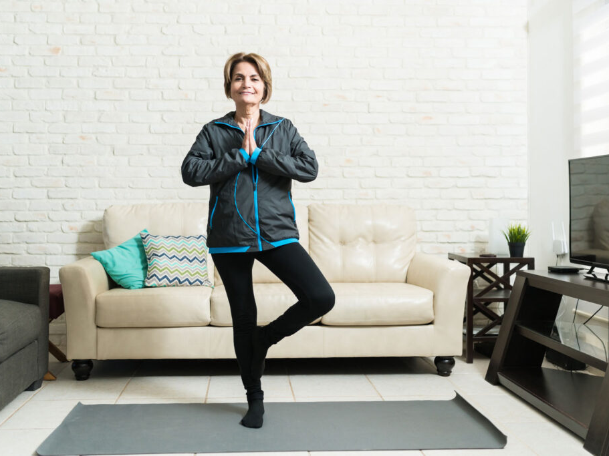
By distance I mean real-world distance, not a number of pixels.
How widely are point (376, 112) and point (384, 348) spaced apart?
65.6 inches

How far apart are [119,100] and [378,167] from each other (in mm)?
1770

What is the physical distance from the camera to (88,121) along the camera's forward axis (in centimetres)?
364

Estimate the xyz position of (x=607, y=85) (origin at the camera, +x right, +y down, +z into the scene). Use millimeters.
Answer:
(1621, -762, 2909)

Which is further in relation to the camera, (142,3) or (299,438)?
(142,3)

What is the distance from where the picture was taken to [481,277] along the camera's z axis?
3.48 m

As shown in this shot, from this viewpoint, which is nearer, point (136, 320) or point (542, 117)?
point (136, 320)

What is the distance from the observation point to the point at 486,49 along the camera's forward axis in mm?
3774

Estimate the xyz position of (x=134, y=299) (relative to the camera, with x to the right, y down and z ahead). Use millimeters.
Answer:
(-863, 362, 2810)

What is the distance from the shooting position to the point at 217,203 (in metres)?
2.10

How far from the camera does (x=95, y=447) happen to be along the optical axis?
78.3 inches

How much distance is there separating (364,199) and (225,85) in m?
1.74

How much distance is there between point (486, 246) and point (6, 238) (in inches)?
126

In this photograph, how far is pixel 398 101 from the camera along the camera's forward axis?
375 centimetres

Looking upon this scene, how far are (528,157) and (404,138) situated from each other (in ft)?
2.88

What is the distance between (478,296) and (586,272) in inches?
27.9

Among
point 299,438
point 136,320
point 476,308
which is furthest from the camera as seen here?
point 476,308

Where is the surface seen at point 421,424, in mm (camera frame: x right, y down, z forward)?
(470, 792, 2200)

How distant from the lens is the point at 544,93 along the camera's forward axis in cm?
353

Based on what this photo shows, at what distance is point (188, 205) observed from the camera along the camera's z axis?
347cm

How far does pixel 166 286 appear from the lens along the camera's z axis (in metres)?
3.06

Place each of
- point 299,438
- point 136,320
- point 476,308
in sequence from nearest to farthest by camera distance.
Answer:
point 299,438
point 136,320
point 476,308

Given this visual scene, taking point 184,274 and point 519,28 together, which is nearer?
point 184,274
